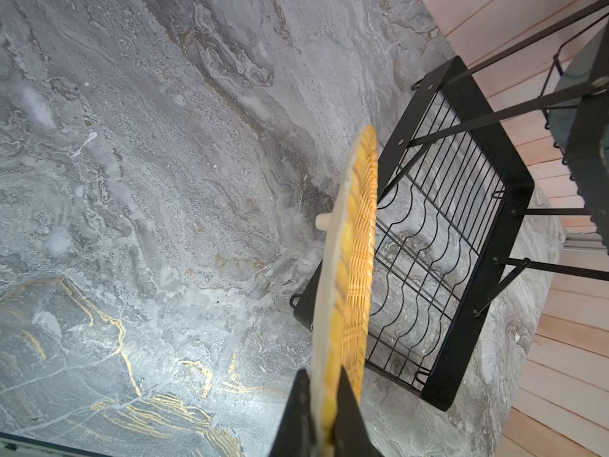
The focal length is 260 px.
What is the range offset of the spot at column 252, row 235 behind the spot at column 606, row 168? [centimeters] A rough figure will do. -> 17 centimeters
How far back from the spot at column 302, row 18 is the dish rack seen at column 481, row 284 along the optical axis? [centimeters] A rough figure will do. -> 8 centimeters
which one closer to camera, the spot at column 522, row 380 or the spot at column 105, row 270? -> The spot at column 105, row 270
When you look at this picture and think about how far things are from the camera, which would you say is nearer, the spot at column 70, row 292 or the spot at column 522, row 344? -> The spot at column 70, row 292
What's the as-the-crow-flies distance from the spot at column 252, row 235 to the dish rack seen at column 481, row 284? [centimeters] A rough figure will do. -> 39 centimeters
Find the real distance, not the image one, between the spot at column 522, row 380 and the spot at column 522, row 344. [centimeters] A rough figure will do. -> 13 centimeters
